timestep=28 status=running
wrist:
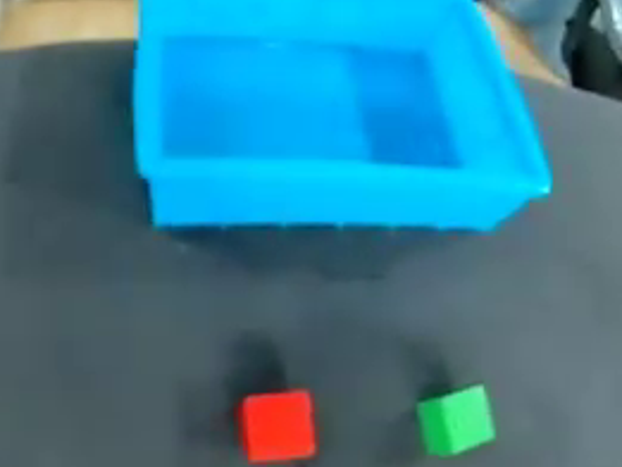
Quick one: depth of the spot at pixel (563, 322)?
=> approximately 32.8cm
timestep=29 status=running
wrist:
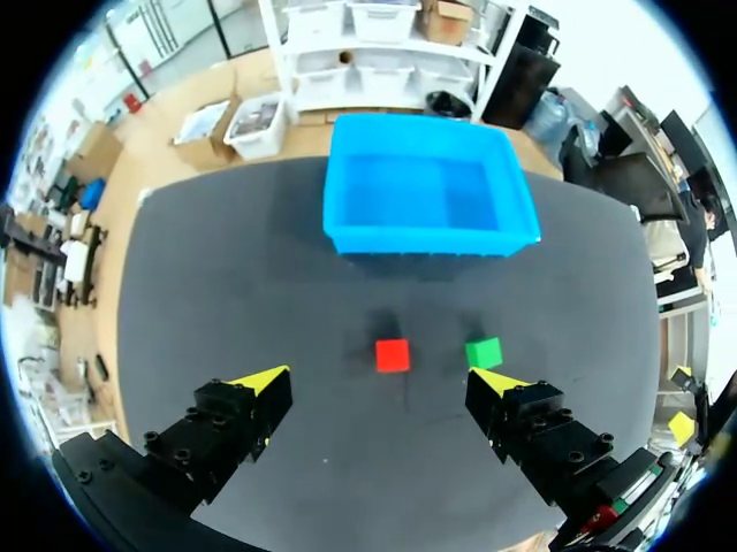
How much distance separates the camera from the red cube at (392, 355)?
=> approximately 22.8cm
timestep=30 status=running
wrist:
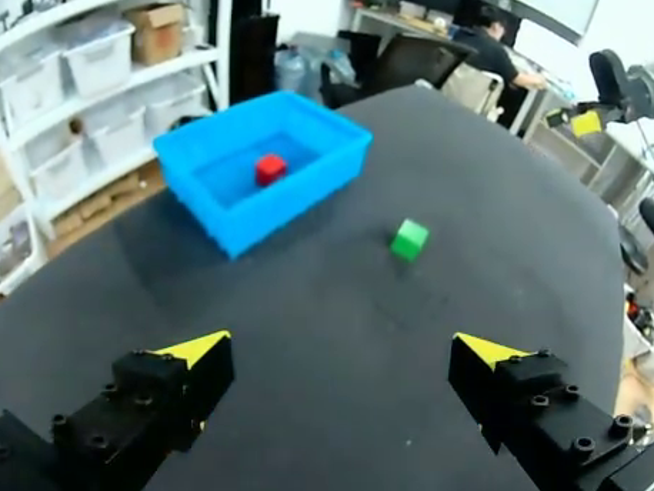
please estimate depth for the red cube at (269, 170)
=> approximately 35.5cm
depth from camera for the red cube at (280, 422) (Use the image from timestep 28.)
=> approximately 22.2cm
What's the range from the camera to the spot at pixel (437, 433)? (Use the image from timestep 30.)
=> approximately 22.1cm
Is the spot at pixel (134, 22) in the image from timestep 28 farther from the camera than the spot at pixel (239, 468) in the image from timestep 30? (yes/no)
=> yes
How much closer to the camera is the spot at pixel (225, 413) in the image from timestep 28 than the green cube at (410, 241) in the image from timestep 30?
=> 8.4cm
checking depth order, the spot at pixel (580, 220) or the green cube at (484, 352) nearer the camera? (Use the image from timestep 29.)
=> the green cube at (484, 352)
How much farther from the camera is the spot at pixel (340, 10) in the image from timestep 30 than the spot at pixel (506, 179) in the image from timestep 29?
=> 168.2cm
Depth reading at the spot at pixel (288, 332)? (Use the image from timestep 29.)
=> approximately 25.2cm
